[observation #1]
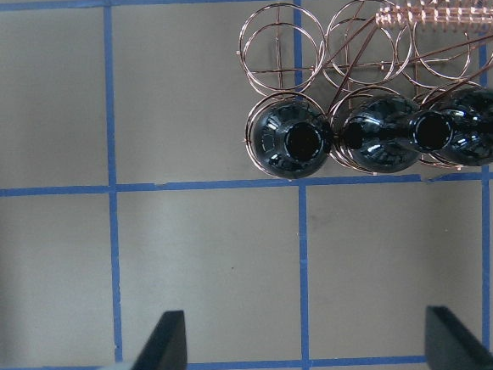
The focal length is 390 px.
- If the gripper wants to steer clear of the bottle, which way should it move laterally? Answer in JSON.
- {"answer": "left"}
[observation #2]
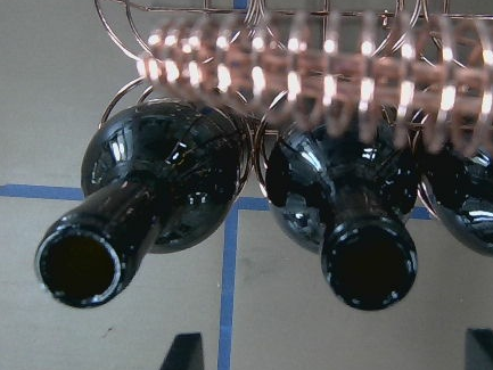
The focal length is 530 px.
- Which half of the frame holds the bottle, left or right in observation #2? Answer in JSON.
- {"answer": "left"}
